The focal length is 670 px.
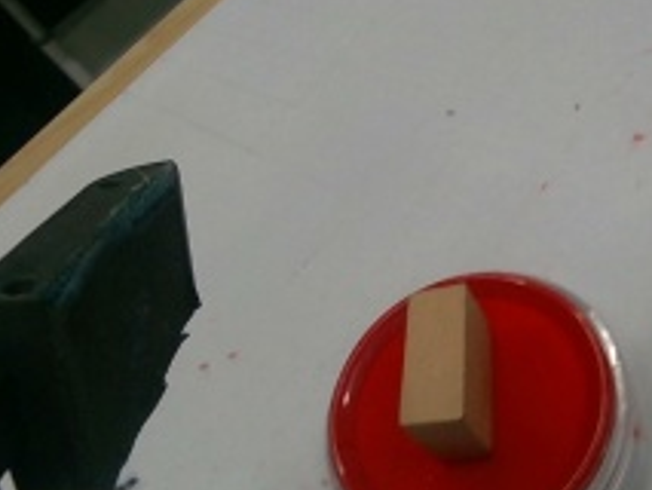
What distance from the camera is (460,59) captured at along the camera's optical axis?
277mm

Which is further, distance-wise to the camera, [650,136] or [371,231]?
[371,231]

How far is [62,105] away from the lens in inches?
66.68

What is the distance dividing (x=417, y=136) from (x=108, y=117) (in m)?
0.227

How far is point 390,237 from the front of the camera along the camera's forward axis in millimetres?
236

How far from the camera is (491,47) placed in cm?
27.3

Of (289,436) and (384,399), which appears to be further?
(289,436)

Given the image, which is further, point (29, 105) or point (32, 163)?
point (29, 105)

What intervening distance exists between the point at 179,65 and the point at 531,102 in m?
0.240

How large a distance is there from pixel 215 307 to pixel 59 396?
186 mm

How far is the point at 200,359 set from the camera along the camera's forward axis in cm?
24.6

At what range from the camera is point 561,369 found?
160 mm

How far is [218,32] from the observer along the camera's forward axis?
41.1cm

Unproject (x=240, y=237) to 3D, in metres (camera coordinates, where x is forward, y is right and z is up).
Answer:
(0.279, -0.034, 0.003)

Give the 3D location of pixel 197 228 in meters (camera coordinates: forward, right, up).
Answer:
(0.297, -0.055, 0.007)

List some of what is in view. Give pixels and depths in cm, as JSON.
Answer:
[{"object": "small wooden stamp block", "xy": [448, 372], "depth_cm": 14.6}]

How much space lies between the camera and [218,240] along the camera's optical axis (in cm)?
28.5

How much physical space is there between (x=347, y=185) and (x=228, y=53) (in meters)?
0.163
